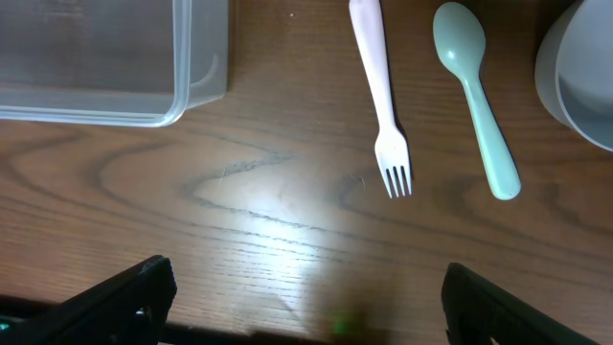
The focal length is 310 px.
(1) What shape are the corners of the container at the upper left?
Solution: The corner that I can see is rounded.
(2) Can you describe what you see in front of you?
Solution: I'm looking down at a wooden surface with a dark, wavy grain. A pale pinkish-white fork and a pale green spoon lie near the top, with a clear or greyish container at the upper left and part of a whitish, round-rimmed item at the upper right. My two dark gripper fingers show at the bottom, with nothing between them but the surface.
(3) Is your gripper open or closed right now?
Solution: My gripper is open, with its two dark fingers spread well apart.
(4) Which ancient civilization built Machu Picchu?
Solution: Machu Picchu was built by the Inca.
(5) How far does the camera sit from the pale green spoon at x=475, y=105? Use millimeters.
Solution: The camera is 236 millimetres from the pale green spoon at x=475, y=105.
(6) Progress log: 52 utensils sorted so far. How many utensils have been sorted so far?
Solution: 52 utensils
